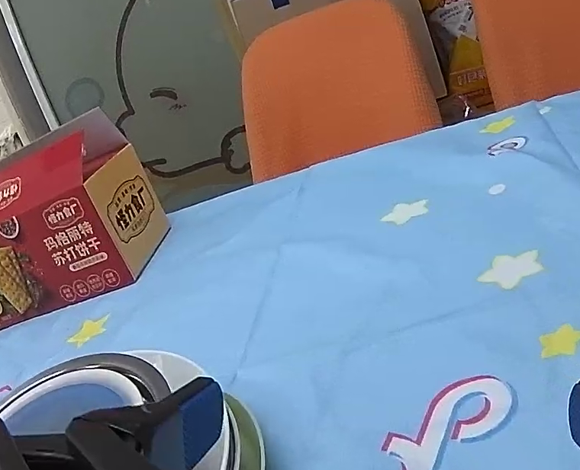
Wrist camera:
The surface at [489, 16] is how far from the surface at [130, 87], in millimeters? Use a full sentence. Measured in 3D, the distance from the surface at [130, 87] to the surface at [489, 16] is 1141 millimeters.
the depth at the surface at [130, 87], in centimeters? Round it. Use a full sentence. The depth of the surface at [130, 87] is 167 centimeters.
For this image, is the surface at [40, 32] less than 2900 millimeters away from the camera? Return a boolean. True
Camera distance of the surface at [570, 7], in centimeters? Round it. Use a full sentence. From the lens, the surface at [570, 7] is about 86 centimeters away.
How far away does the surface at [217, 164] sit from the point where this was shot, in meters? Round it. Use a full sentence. The estimated depth of the surface at [217, 164] from the camera is 1.73 meters.
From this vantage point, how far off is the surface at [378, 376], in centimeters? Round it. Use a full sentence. The surface at [378, 376] is at a depth of 28 centimeters.
